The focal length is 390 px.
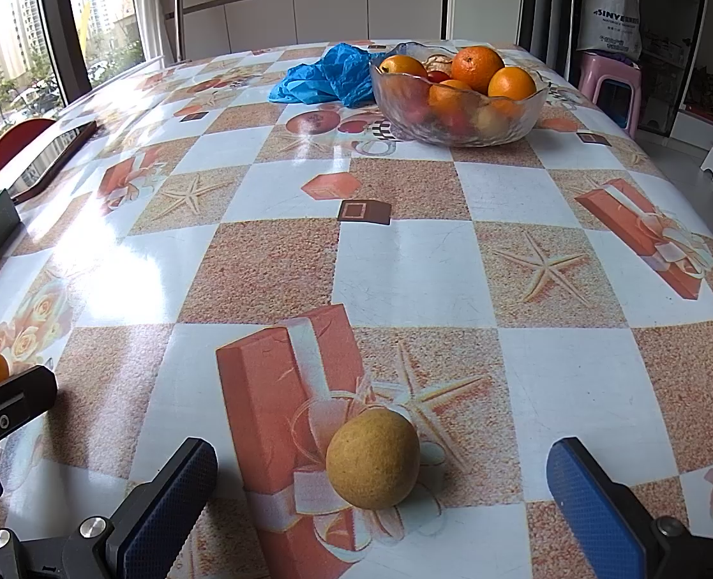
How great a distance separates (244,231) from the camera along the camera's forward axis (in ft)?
0.62

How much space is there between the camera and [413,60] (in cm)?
23.9

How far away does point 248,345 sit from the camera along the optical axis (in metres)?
0.14

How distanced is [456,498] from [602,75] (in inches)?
67.68

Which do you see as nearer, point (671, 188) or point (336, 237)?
point (336, 237)

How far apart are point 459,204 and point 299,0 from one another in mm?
1542

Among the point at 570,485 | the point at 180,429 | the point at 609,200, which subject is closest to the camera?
the point at 570,485

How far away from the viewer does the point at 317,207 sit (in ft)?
0.66

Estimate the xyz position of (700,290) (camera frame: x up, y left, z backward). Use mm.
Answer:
(6, -173, -143)

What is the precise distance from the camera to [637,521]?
0.181 ft

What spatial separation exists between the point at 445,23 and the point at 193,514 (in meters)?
1.68

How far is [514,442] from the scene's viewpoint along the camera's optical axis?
0.11 metres

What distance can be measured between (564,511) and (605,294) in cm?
10.3

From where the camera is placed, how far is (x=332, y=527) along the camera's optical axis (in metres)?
0.10

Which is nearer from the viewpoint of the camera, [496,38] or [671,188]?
[671,188]

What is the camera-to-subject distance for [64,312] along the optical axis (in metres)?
0.16

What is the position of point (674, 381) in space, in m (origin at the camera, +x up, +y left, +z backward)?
(-0.033, -0.126, -0.115)

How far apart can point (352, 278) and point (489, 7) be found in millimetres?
1484

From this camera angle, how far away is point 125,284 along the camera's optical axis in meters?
0.17

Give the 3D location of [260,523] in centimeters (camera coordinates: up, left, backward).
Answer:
(-6.7, 2.9, -9.6)

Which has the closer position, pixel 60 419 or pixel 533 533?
pixel 533 533

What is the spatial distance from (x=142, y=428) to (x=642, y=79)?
75.31 inches

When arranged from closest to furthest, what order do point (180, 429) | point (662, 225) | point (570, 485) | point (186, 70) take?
point (570, 485) → point (180, 429) → point (662, 225) → point (186, 70)
